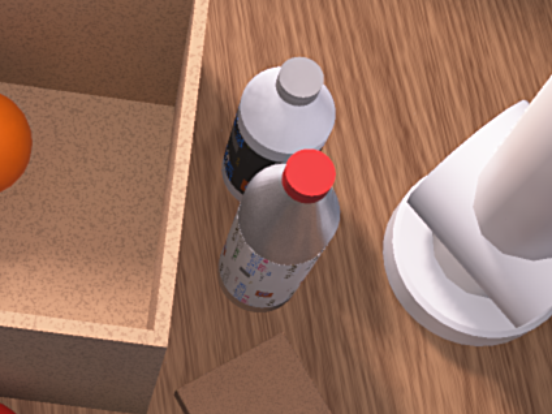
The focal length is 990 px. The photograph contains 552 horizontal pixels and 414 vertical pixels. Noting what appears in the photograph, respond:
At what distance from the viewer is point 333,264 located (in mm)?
786

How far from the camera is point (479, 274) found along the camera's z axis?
691mm

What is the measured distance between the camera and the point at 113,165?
78.1 centimetres

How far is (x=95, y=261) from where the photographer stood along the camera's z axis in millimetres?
750

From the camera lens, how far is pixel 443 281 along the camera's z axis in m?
0.758

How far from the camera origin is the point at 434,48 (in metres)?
0.874

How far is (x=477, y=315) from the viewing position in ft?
2.470

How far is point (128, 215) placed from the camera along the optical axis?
76.8cm
